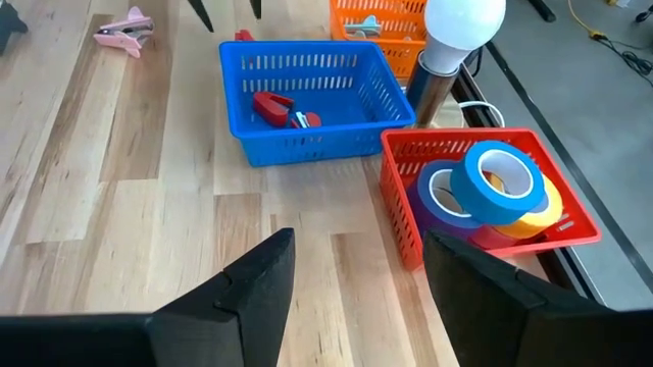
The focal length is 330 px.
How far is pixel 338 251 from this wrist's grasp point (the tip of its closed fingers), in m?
0.16

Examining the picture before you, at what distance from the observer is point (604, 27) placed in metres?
2.69

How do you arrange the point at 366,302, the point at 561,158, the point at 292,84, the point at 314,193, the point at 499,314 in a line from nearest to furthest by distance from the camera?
the point at 499,314, the point at 366,302, the point at 314,193, the point at 292,84, the point at 561,158

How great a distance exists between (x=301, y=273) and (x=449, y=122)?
0.716 ft

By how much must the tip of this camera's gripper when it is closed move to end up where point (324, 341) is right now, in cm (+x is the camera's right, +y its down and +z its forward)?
(-1.6, 9.0, 11.7)

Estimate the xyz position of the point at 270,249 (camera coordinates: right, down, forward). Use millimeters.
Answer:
(-16, 17, 88)

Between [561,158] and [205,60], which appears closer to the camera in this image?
[205,60]

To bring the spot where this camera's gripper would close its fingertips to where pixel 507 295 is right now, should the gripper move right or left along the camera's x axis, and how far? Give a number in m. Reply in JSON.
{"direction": "right", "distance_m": 0.023}

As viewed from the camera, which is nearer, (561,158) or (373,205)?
(373,205)

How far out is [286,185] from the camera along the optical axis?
0.953ft

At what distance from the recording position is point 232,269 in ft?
0.25

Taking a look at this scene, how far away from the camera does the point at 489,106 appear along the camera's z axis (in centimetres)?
36.8

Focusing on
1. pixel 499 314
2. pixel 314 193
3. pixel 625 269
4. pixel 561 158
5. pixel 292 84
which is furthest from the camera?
pixel 561 158

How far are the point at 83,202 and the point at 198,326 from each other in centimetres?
26.8

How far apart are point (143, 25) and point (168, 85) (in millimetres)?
80

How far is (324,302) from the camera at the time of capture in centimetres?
24.1

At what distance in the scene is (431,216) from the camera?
24.0 cm

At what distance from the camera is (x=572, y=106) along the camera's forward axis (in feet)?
6.53

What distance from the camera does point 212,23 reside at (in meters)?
0.40

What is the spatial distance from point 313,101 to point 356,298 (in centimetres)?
20.3

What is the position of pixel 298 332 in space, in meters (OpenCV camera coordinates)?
(-0.024, 0.102, 0.226)

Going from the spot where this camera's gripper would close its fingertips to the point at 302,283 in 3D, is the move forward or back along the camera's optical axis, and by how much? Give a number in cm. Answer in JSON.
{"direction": "forward", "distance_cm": 13.6}

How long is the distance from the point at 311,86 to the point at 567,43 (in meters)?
2.92

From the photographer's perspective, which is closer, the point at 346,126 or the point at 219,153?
the point at 346,126

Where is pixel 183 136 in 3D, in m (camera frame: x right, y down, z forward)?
(-0.136, -0.044, 0.299)

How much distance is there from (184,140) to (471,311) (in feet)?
0.94

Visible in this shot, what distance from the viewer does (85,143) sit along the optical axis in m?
0.28
